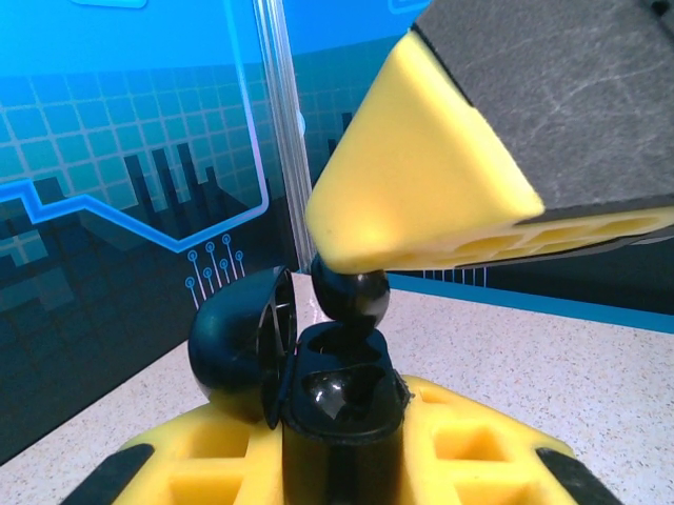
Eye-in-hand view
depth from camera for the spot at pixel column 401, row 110 61 mm
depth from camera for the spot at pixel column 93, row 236 525 mm
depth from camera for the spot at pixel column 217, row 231 693 mm
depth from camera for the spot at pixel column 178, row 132 615 mm
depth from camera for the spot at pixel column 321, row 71 717 mm
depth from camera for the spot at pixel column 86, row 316 528 mm
